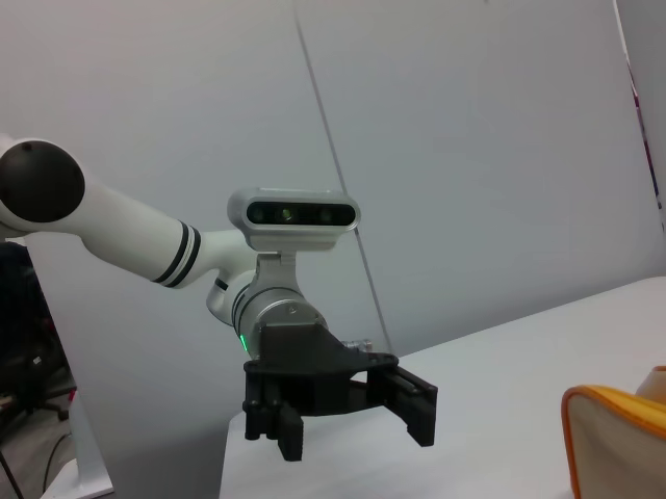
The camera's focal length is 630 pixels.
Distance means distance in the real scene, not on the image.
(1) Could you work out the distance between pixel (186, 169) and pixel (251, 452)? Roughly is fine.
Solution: approx 38 centimeters
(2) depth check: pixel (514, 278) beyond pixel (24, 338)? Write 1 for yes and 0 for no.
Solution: 0
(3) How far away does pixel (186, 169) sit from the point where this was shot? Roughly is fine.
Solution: Its depth is about 86 centimeters.
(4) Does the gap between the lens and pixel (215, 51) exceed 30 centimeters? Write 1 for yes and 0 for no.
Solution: 1
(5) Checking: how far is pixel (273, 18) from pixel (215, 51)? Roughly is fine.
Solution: My estimate is 9 centimeters.
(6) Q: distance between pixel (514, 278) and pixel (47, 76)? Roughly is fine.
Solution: Around 70 centimeters.
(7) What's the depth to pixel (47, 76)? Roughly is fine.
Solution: Close to 82 centimeters.
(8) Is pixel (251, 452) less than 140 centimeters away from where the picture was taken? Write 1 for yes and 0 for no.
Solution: 1
